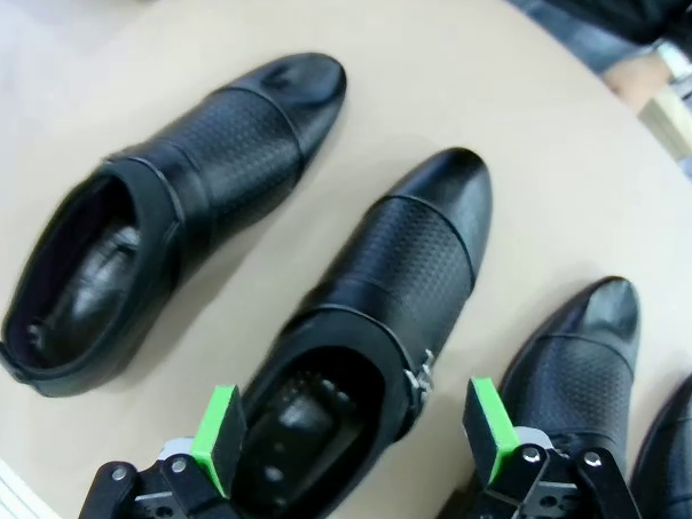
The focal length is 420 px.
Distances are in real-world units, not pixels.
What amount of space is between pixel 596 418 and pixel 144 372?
0.924 ft

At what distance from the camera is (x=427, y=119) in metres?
0.295

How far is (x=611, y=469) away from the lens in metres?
0.081

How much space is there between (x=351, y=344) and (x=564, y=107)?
29.9 cm

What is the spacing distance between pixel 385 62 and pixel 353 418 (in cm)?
25.7

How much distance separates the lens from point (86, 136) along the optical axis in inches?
10.10

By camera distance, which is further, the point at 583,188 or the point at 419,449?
the point at 583,188

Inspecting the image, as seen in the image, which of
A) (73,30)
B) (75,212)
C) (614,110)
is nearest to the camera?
(75,212)

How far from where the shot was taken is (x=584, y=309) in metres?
0.262

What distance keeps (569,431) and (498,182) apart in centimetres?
18.2

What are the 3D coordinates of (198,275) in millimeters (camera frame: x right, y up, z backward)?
(-93, -10, -253)

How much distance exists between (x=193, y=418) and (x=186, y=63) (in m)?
0.253

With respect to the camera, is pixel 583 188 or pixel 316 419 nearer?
pixel 316 419

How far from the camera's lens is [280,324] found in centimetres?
25.5

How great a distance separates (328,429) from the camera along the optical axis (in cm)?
17.5

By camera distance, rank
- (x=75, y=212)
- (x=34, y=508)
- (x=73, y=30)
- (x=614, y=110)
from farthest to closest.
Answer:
(x=614, y=110) → (x=73, y=30) → (x=34, y=508) → (x=75, y=212)

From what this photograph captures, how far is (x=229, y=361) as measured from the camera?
0.247m

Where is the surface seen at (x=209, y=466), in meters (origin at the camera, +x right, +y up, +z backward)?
(-0.036, -0.053, -0.094)

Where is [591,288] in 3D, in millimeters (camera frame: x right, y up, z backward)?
(185, -20, -275)

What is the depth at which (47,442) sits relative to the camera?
8.51 inches

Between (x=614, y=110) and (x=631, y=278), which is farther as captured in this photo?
(x=614, y=110)

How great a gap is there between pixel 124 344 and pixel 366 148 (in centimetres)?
19.9

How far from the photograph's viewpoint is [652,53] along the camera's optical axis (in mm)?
361
